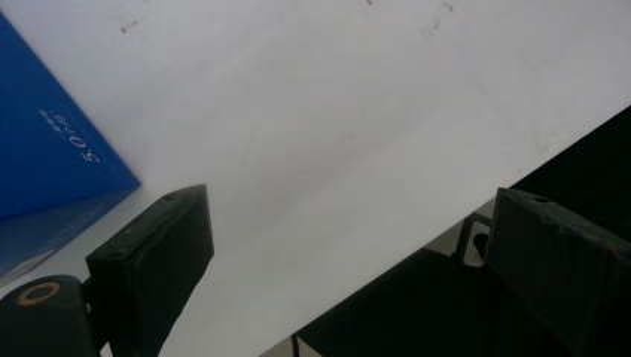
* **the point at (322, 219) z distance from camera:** 21.5 centimeters
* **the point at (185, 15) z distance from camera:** 19.7 centimeters
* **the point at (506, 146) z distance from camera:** 21.6 centimeters
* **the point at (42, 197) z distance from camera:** 13.0 centimeters
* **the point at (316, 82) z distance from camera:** 20.5 centimeters
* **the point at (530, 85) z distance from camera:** 21.2 centimeters
